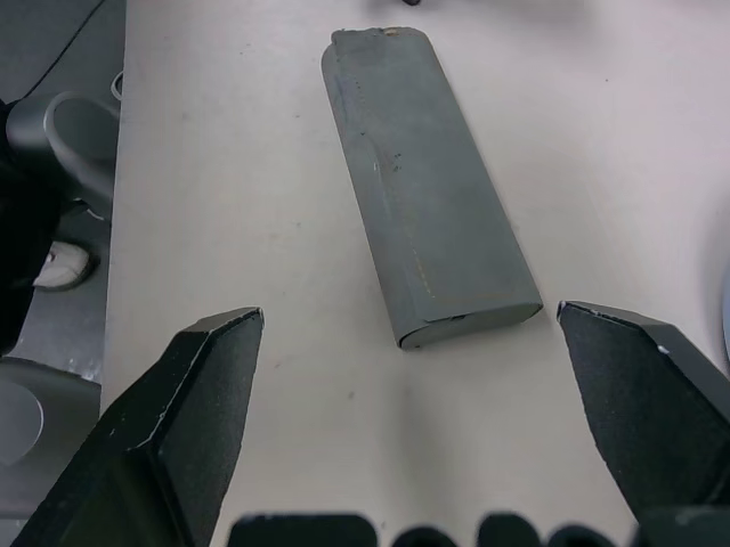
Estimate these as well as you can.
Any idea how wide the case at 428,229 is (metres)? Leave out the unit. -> 0.055
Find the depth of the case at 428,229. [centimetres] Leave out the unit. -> 17.1
